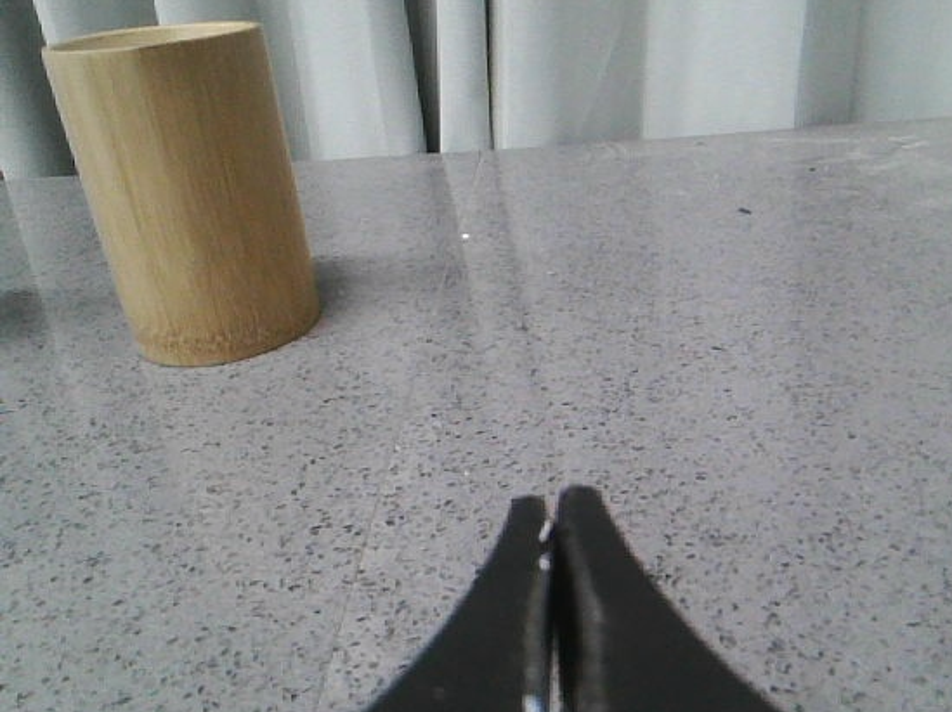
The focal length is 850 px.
the bamboo cylinder depth estimate - 324 millimeters
longest side of the bamboo cylinder - 147 millimeters
